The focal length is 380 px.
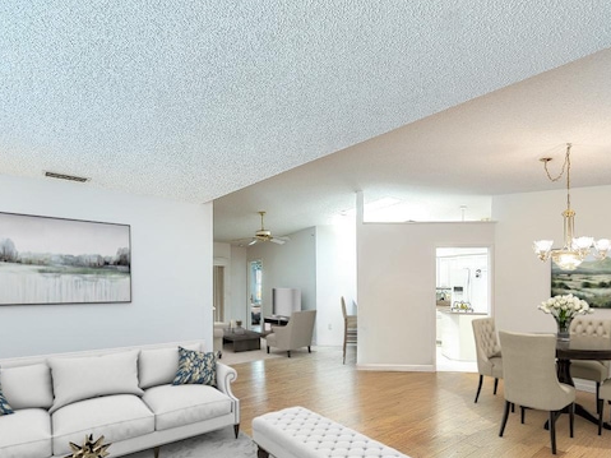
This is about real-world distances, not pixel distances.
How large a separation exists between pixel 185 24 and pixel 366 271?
5.40m

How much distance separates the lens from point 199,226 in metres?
5.08

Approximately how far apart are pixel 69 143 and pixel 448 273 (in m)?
8.65

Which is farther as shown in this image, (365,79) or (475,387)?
(475,387)

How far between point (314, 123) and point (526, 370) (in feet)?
9.71

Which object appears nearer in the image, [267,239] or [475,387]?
[475,387]

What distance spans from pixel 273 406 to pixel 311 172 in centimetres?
301

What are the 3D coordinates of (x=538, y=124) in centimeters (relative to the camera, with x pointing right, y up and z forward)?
(199, 88, 324)

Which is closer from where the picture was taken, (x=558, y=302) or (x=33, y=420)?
(x=33, y=420)

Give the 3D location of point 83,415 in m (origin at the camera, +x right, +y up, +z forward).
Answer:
(-1.72, -1.45, 3.00)

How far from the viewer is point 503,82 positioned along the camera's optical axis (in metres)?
1.92

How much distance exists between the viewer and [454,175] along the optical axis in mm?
5048

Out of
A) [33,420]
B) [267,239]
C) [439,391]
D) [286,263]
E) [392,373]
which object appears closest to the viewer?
[33,420]

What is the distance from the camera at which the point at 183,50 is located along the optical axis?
5.74 ft

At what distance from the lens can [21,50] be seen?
177 centimetres

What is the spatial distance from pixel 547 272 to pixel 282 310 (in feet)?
19.9

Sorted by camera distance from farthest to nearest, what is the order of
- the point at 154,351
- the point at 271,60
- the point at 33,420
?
the point at 154,351 → the point at 33,420 → the point at 271,60

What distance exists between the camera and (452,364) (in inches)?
262

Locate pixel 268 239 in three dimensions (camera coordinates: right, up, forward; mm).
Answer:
(-740, -219, 7827)

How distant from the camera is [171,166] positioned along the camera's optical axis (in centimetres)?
353

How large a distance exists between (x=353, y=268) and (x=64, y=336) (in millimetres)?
6428

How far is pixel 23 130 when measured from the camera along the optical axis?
8.97ft

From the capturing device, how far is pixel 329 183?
5828 millimetres
